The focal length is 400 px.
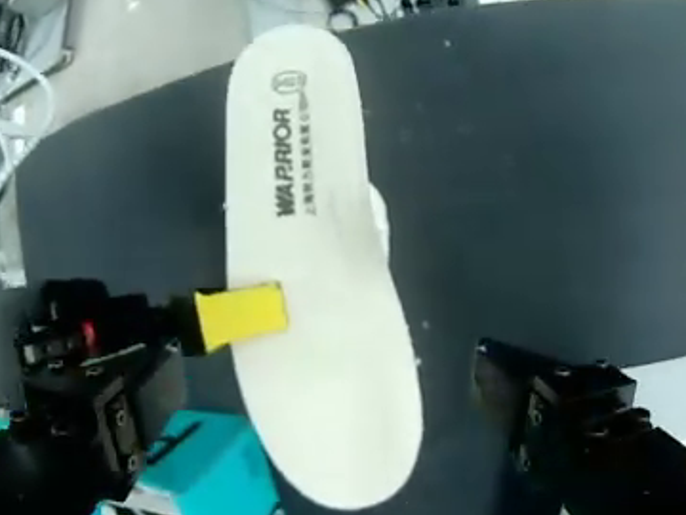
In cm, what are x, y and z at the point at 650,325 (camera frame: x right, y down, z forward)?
(30.7, 7.9, 31.4)

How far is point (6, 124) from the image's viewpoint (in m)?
0.949

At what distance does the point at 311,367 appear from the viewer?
0.183m

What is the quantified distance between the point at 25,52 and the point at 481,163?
2152mm

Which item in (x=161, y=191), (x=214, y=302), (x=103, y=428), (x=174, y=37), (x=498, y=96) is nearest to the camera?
(x=103, y=428)

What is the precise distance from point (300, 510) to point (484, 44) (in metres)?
0.563

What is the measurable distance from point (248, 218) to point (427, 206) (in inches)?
8.35

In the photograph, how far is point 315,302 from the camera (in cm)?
18.2

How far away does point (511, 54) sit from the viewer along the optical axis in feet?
1.031

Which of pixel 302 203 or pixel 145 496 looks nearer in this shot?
pixel 302 203

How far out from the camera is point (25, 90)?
4.748ft

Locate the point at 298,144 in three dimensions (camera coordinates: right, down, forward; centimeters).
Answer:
(-2.1, -5.2, 18.0)

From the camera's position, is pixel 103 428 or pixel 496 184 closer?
pixel 103 428

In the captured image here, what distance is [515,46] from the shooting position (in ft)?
1.023

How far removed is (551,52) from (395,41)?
15.2 centimetres

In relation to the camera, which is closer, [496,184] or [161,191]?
[496,184]

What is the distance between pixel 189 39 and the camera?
1187 millimetres

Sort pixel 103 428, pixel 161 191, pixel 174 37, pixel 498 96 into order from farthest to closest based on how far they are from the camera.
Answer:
pixel 174 37 → pixel 161 191 → pixel 498 96 → pixel 103 428

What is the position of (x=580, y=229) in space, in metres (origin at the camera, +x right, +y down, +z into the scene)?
(0.217, -0.019, 0.323)

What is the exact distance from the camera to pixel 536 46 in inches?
12.08

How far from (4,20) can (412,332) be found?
2.447 metres

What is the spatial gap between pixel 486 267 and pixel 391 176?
0.121m

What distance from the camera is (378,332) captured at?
0.181m
